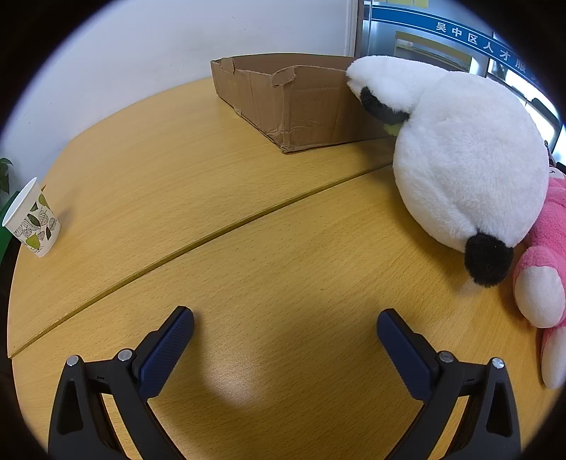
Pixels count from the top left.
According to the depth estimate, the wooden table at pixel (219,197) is 16 centimetres from the camera.
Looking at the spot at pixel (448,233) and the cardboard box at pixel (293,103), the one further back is the cardboard box at pixel (293,103).
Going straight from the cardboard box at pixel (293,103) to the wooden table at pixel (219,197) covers 10 centimetres.
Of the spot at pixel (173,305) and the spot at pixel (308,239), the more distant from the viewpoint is the spot at pixel (308,239).
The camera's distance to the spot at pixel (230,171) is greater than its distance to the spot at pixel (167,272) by 6 centimetres.
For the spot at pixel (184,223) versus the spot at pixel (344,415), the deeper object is the spot at pixel (184,223).
